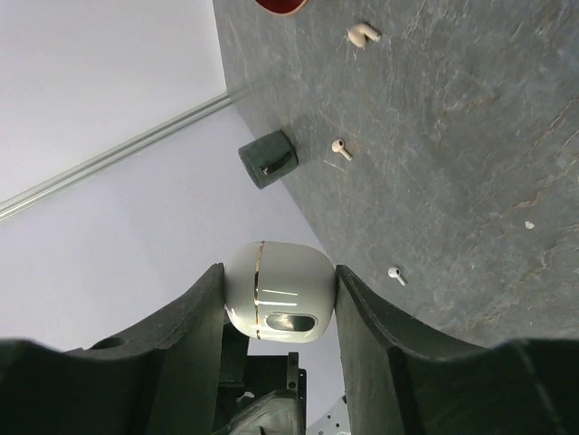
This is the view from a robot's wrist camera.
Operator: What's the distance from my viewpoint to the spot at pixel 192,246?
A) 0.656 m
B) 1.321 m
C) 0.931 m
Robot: C) 0.931 m
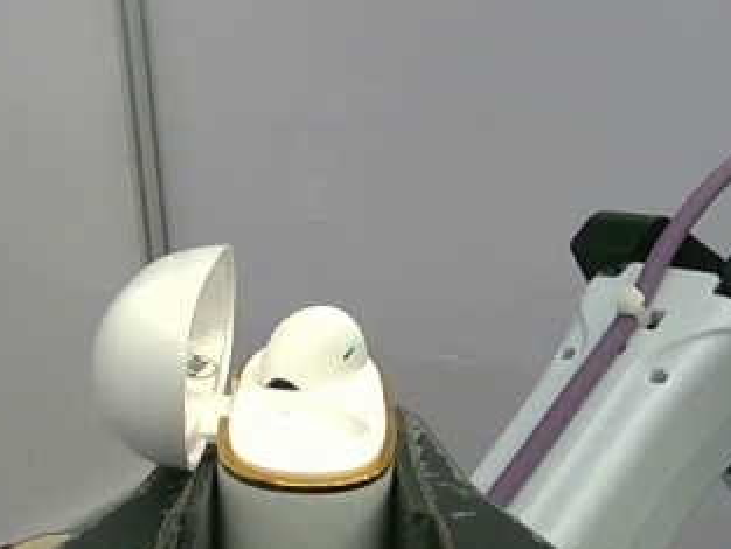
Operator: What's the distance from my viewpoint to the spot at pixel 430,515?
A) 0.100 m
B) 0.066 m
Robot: A) 0.100 m
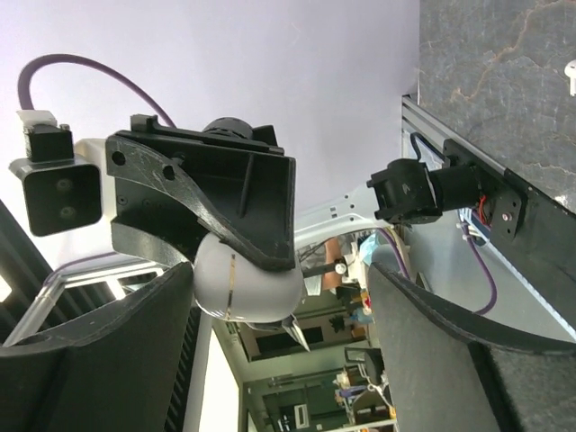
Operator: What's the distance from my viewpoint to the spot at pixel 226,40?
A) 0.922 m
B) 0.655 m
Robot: B) 0.655 m
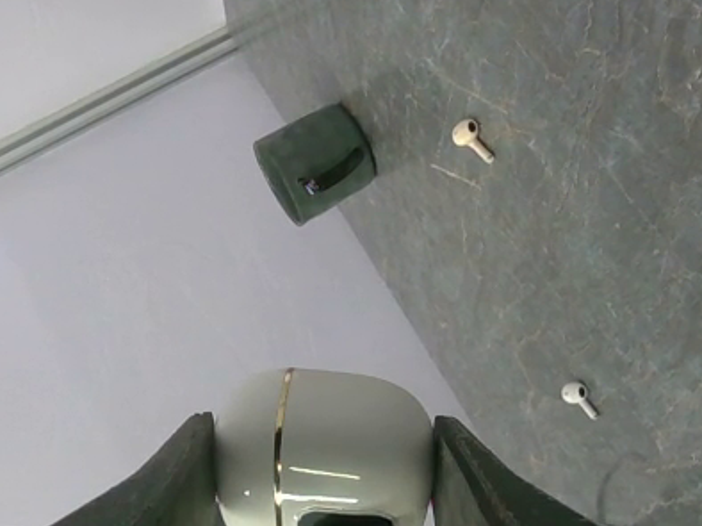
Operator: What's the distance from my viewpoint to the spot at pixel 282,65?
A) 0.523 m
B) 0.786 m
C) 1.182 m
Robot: B) 0.786 m
